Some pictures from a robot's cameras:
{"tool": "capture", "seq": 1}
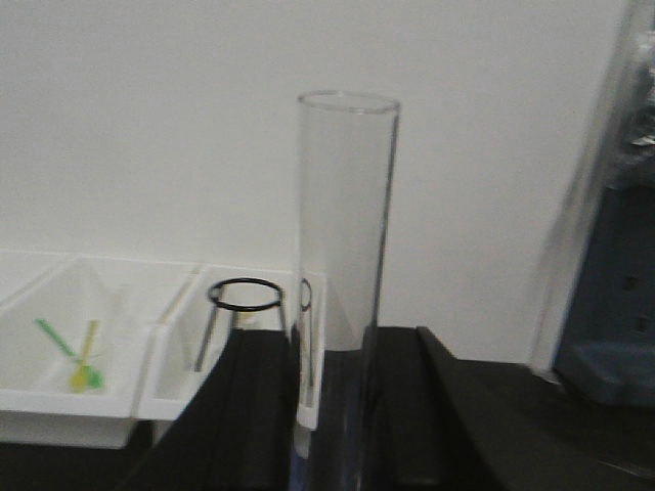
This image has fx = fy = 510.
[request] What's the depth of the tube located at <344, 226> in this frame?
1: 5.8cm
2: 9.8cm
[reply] 2
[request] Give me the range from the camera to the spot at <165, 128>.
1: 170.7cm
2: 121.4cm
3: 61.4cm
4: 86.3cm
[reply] 3
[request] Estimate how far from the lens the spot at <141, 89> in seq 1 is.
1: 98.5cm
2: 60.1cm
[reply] 2
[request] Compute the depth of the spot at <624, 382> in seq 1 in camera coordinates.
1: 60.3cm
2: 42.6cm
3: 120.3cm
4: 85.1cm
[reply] 1
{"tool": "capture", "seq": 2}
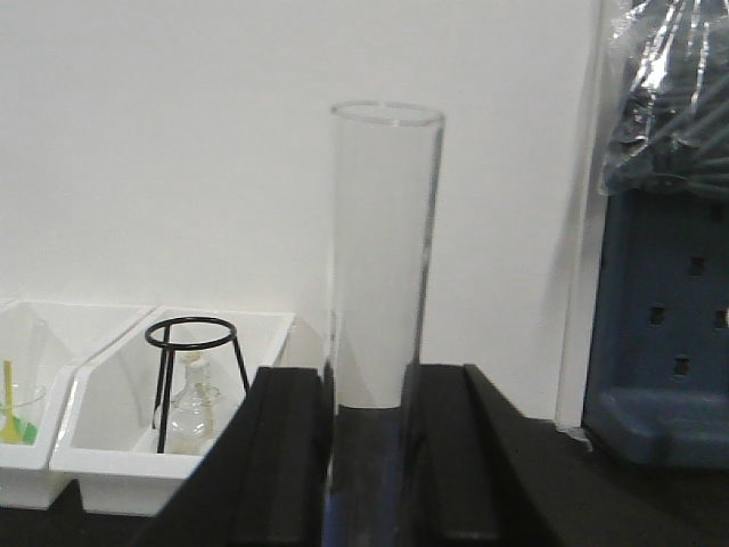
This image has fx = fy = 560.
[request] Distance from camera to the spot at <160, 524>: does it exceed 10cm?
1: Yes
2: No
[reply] 2
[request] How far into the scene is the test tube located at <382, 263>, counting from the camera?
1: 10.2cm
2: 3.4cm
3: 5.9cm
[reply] 1
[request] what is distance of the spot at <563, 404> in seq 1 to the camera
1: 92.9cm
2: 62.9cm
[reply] 2
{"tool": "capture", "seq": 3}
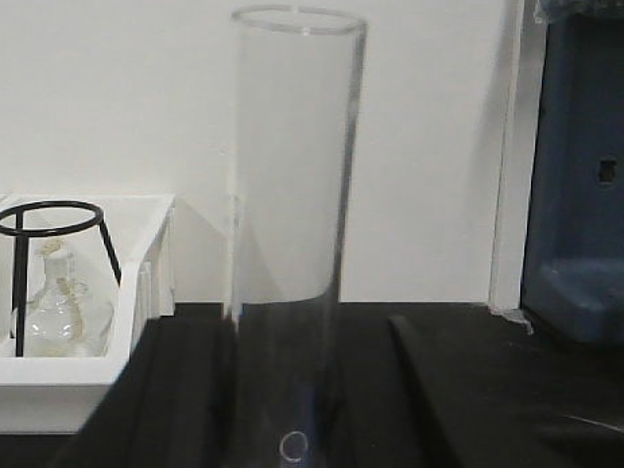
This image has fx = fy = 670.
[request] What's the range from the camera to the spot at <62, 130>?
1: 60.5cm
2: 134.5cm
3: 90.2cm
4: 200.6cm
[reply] 1
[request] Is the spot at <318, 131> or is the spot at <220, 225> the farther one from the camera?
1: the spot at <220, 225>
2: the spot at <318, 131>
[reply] 1
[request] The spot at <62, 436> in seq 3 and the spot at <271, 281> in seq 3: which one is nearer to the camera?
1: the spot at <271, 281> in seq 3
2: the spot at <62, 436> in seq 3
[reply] 1
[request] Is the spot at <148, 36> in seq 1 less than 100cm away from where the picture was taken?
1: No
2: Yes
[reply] 2
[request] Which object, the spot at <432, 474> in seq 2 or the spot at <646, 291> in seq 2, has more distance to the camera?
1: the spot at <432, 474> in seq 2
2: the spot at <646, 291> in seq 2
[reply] 2
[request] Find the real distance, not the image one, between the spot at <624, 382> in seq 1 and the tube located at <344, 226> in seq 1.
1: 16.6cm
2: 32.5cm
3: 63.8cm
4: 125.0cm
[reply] 3
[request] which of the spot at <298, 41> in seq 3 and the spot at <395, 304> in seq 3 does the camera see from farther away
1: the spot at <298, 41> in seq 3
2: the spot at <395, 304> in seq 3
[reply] 2
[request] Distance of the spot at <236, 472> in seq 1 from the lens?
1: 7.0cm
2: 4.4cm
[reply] 1
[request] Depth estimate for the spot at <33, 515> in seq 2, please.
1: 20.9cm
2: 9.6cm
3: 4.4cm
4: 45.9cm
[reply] 4
